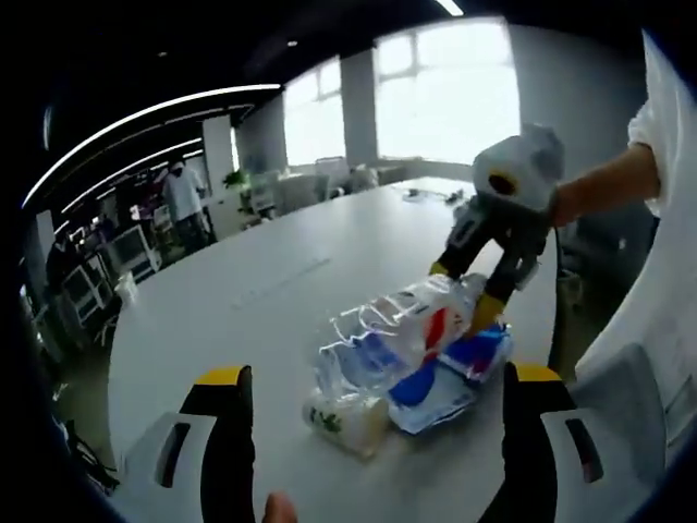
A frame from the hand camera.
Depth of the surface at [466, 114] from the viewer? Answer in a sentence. Its depth is about 188.4 cm.
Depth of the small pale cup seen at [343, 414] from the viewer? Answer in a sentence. Its depth is about 20.1 cm.
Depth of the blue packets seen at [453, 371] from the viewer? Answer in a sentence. Its depth is about 29.1 cm.
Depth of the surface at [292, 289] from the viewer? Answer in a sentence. Its depth is about 52.0 cm.
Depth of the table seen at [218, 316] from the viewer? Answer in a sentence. Its depth is about 43.6 cm.
